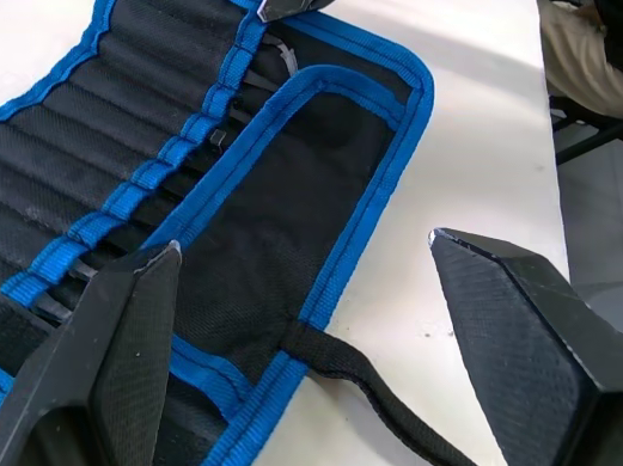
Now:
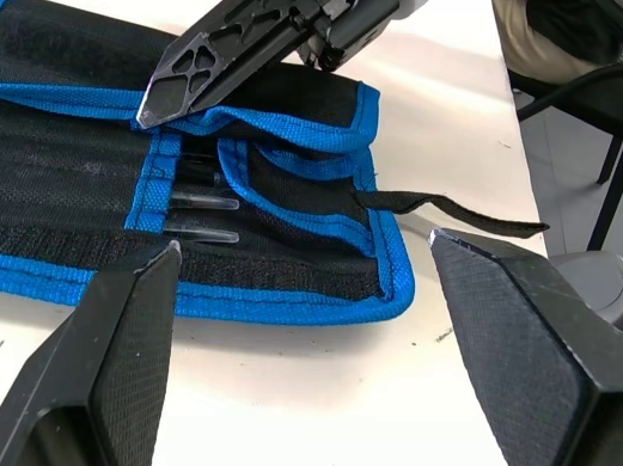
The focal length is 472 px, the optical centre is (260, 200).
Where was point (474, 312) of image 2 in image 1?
on the gripper
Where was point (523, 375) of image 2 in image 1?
on the gripper
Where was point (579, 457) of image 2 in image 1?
on the gripper
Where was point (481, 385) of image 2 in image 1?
on the gripper
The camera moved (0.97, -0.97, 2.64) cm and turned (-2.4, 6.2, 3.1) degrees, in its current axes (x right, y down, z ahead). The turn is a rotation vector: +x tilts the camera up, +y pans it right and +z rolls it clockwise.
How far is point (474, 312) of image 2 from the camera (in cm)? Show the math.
Same point in image 1: it moves with the camera, so can't triangulate
Depth by eye ≈ 8.4 cm
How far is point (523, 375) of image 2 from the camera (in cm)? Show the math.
Same point in image 1: it moves with the camera, so can't triangulate
Depth by eye ≈ 6.9 cm
